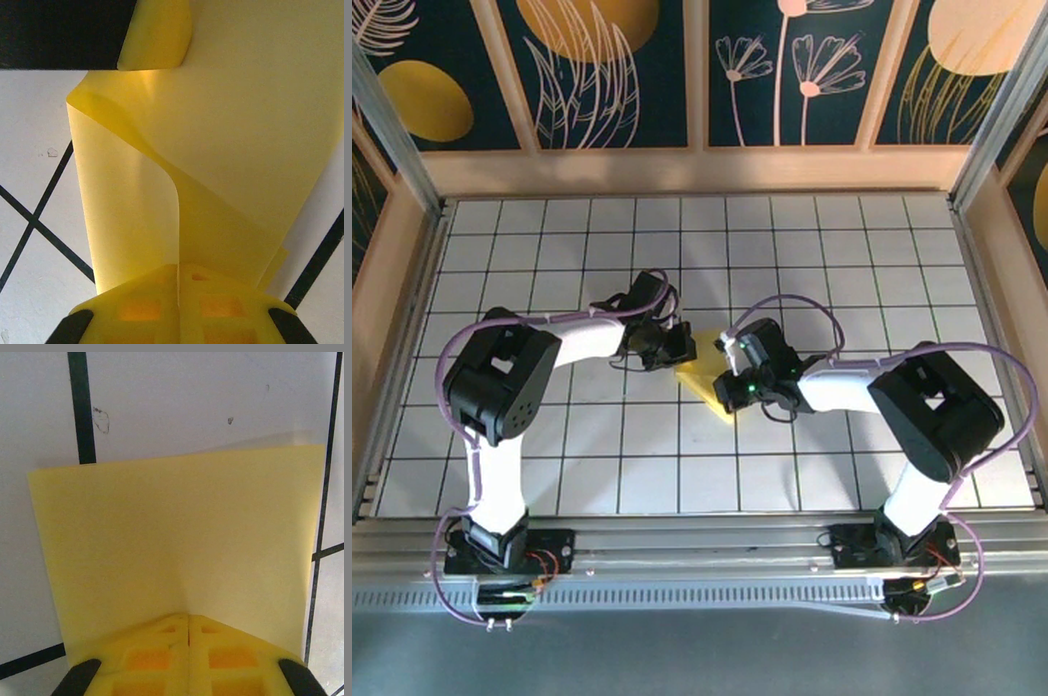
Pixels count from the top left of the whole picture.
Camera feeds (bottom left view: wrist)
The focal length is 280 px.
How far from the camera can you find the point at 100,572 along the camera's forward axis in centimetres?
7.2

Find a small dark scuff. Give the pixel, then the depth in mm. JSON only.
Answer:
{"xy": [101, 420], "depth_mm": 66}

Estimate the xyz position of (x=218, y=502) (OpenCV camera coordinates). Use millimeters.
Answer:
(14, -7, 87)

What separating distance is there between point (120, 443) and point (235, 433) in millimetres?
38

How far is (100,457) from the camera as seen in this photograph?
2.68 inches

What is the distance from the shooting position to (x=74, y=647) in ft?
0.24

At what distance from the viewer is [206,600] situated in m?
0.09

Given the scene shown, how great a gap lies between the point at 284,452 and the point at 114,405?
6.3cm

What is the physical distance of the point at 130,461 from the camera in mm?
72

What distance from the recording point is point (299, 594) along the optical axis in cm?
12.4

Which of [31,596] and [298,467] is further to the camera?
[298,467]

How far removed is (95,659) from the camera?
0.213 feet

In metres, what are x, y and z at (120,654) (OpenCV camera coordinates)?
(-0.012, 0.031, 0.067)

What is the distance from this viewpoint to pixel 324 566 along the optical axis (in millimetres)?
132

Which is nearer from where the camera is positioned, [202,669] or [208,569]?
[202,669]

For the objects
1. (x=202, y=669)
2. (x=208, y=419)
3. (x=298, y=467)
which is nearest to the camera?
(x=202, y=669)

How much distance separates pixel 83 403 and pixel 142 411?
0.01m

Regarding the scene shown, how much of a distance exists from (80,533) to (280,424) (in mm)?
75
